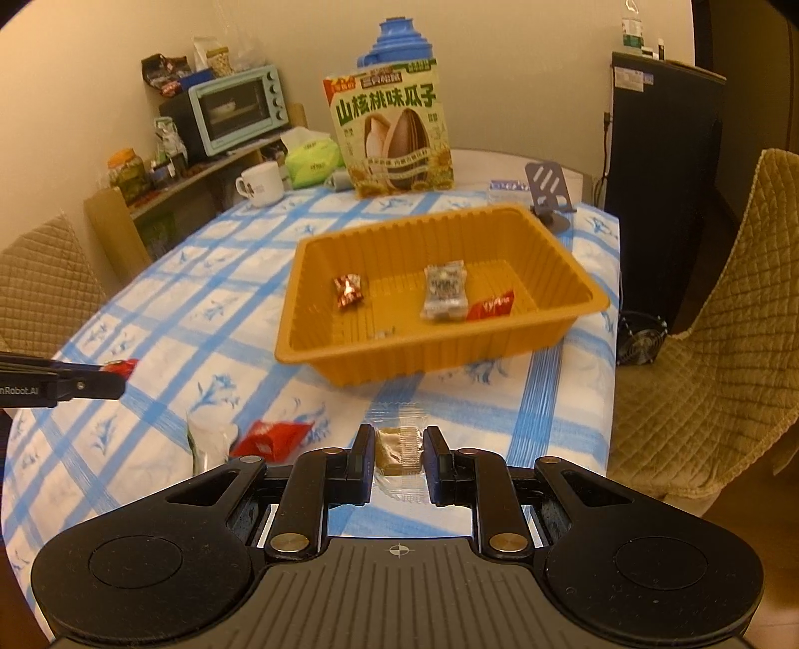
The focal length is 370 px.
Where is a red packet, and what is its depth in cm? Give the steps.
Position in the image: (492, 306)
Opposite edges: (466, 318), (514, 301)
Apparent size = √((514 - 466)² + (318 - 301)²) = 51 px
True size ≈ 4.9 cm
Distance from the camera = focal length · true size / apparent size = 370 · 4.9 / 51 = 35.5 cm
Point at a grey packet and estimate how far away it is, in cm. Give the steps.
Position in the image: (445, 292)
Opposite edges: (426, 290), (465, 290)
Apparent size = 465 - 426 = 39 px
True size ≈ 4.1 cm
Distance from the camera = focal length · true size / apparent size = 370 · 4.1 / 39 = 38.9 cm
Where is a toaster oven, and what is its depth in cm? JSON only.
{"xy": [240, 108], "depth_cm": 119.9}
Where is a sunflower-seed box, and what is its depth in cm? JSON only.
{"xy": [392, 135], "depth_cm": 58.6}
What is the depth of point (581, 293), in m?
0.303
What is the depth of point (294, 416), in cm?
31.7
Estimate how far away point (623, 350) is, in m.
0.677
